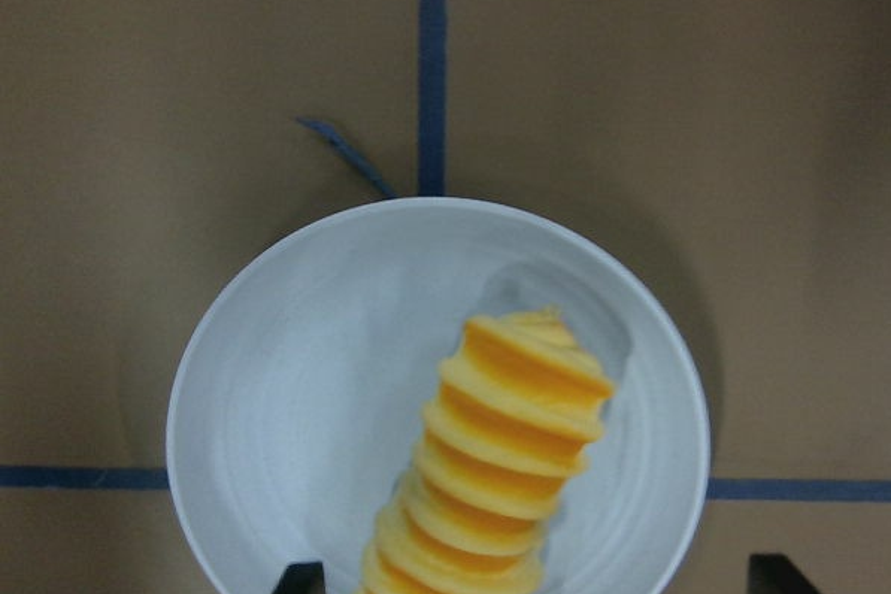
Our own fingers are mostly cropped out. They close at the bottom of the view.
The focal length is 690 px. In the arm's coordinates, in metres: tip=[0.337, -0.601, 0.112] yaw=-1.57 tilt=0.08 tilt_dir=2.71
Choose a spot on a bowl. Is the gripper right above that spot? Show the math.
Bowl: pixel (306, 375)
Where the gripper would land: (524, 454)
Gap right in the picture: about -0.084 m
Gap up in the picture: about 0.018 m
Picture right, in the arm's axes = (cos(yaw), sin(yaw)) = (cos(-1.57), sin(-1.57)) = (0.001, -1.000)
Picture up, in the arm's axes = (-sin(yaw), cos(yaw)) = (1.000, 0.001)
Move = gap right * picture right + gap up * picture up = -0.084 * (0.001, -1.000) + 0.018 * (1.000, 0.001) = (0.018, 0.084) m
New position = tip + move = (0.337, -0.601) + (0.018, 0.084) = (0.355, -0.517) m
Distance to move = sqrt(0.018^2 + 0.084^2) = 0.086 m
Lined up (within 0.02 m)? 0.086 >= 0.02, so no
